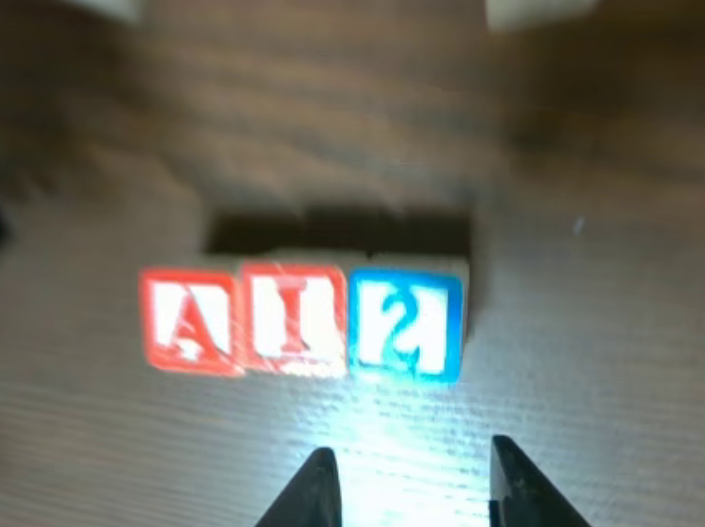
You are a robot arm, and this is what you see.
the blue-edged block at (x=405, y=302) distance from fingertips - 5.4 centimeters
